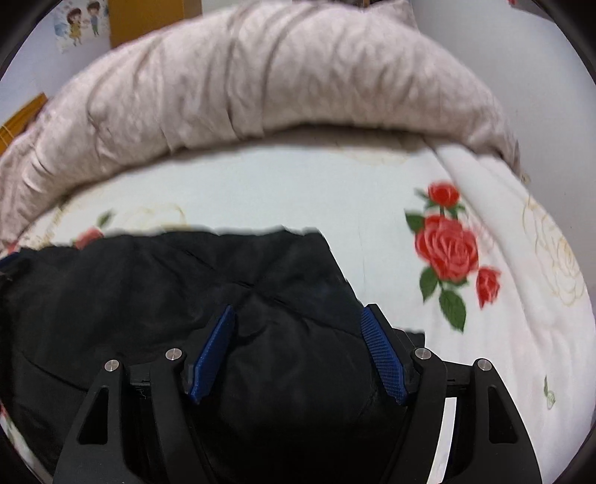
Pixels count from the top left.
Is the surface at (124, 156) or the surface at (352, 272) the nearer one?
surface at (352, 272)
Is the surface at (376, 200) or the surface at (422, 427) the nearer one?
surface at (422, 427)
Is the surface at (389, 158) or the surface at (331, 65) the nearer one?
surface at (331, 65)
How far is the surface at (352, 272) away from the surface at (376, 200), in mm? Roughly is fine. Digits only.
104
